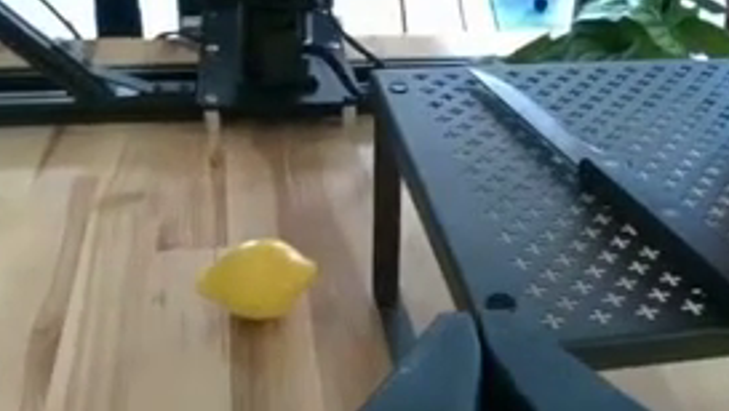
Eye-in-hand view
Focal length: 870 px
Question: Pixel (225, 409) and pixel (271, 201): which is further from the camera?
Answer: pixel (271, 201)

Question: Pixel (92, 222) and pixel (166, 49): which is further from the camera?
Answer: pixel (166, 49)

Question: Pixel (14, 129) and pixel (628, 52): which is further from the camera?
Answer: pixel (14, 129)

